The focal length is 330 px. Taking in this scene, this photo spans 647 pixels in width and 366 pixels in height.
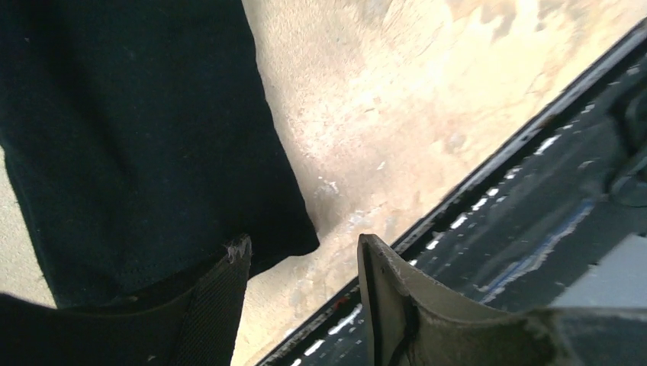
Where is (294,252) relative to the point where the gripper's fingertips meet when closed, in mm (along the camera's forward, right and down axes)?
(18, -9, 8)

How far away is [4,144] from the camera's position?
10.8 cm

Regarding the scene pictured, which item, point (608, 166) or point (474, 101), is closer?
point (474, 101)

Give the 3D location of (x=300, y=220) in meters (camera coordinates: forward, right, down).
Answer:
(0.162, -0.013, 0.017)

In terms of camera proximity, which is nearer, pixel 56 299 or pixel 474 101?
pixel 56 299

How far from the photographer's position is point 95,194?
0.414ft

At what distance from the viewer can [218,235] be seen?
0.494 feet

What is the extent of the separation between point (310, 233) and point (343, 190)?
2.8 centimetres

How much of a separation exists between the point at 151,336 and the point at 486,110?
7.05 inches

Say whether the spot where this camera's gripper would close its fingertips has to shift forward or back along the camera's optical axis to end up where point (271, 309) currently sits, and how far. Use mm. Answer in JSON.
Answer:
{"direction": "forward", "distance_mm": 29}

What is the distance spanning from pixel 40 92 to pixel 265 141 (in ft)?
0.26

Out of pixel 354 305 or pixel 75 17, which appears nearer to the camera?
pixel 75 17

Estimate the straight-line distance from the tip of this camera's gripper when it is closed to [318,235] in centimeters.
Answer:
2.2

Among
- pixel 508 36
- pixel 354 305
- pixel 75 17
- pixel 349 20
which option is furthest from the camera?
pixel 354 305

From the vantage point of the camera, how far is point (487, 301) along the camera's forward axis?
213 mm

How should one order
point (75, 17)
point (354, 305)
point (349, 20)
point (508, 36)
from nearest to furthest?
point (75, 17) < point (349, 20) < point (508, 36) < point (354, 305)

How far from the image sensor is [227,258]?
4.33 inches

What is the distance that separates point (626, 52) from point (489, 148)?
10.1 cm

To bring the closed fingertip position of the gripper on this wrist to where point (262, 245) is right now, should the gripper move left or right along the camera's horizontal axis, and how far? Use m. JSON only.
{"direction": "left", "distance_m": 0.024}

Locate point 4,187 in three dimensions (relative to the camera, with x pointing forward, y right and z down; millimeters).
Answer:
(124, -123, 0)

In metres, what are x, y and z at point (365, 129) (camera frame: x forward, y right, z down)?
(0.159, 0.018, -0.028)

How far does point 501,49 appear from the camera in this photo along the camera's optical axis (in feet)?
0.55

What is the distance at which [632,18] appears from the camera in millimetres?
185

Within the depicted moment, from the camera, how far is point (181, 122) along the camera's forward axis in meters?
0.13

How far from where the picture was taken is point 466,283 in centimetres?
20.7

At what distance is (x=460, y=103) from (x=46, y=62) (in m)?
0.17

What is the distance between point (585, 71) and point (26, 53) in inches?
10.26
